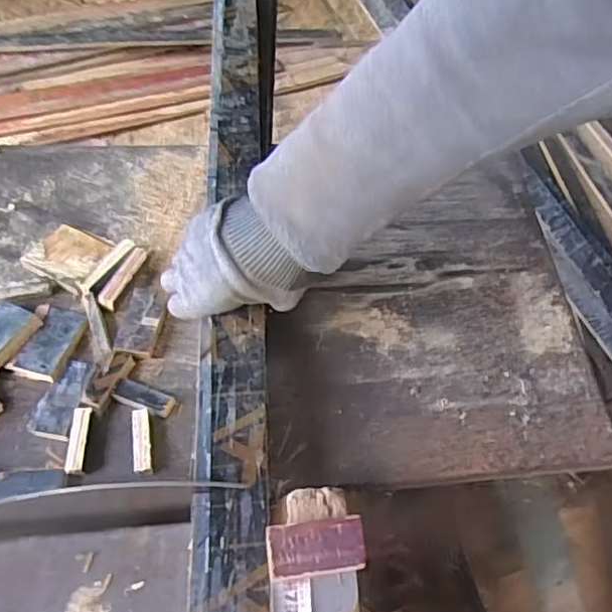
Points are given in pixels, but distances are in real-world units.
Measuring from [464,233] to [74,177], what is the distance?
1.333 feet

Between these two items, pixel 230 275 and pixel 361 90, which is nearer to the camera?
pixel 361 90

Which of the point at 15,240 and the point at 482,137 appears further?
the point at 15,240

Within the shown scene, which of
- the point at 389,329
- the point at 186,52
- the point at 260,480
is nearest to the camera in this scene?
the point at 260,480

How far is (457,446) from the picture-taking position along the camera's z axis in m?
0.502

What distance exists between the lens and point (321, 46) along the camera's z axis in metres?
2.027

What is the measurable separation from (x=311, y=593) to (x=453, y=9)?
0.360 meters

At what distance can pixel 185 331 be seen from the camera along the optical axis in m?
0.548

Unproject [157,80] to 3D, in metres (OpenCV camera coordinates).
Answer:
(-0.419, -0.650, 1.760)

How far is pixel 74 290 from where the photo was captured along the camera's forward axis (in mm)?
559

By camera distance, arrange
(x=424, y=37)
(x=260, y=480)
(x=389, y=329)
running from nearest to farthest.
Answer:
(x=424, y=37)
(x=260, y=480)
(x=389, y=329)

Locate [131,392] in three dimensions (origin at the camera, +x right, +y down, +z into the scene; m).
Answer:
(-0.138, 0.068, 0.502)

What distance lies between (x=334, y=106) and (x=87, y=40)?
1.524 metres

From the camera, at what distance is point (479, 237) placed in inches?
24.58

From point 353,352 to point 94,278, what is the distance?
0.786 feet

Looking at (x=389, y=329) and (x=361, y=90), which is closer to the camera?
(x=361, y=90)

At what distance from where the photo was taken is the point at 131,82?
1.707 meters

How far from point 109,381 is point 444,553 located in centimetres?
60.6

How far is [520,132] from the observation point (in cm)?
35.3

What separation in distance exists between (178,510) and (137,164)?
1.200 feet

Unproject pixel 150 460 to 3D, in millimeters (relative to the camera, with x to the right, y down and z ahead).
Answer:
(-115, 116, 473)

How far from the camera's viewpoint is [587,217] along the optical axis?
63.84 inches

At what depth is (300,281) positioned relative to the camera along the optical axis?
19.07 inches
